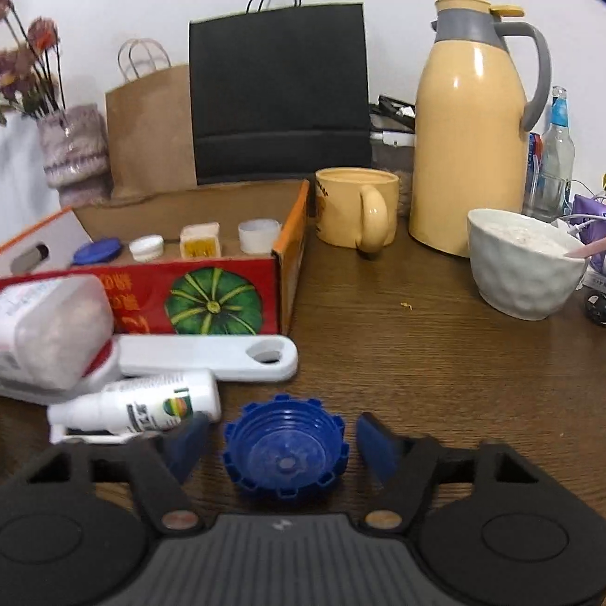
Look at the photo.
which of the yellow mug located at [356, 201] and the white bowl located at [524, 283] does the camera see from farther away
yellow mug
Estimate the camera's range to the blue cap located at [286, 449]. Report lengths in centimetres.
14.6
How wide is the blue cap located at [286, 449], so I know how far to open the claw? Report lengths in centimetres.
5.2
